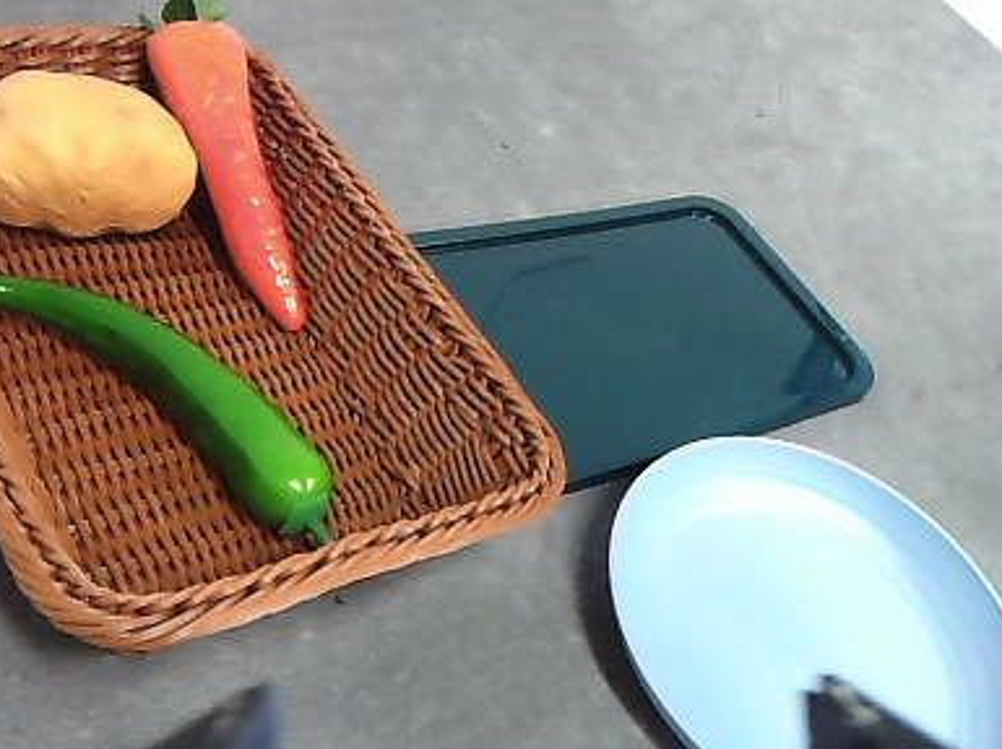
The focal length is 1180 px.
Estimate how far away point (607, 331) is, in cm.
58.9
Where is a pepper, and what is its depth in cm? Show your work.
Location: (175, 386)
Edge pixels: (25, 278), (332, 510)
Apparent size = √((332 - 25)² + (510 - 278)²) = 385 px
True size ≈ 14.3 cm
Depth = focal length × true size / apparent size = 1180 × 14.3 / 385 = 43.8 cm
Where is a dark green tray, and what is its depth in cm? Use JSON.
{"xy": [646, 331], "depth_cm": 60.1}
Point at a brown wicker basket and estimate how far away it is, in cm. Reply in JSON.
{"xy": [422, 391], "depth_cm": 46.5}
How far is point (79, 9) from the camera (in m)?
0.609
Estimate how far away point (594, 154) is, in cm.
69.7
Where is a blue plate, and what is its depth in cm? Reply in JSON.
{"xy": [821, 620], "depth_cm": 52.1}
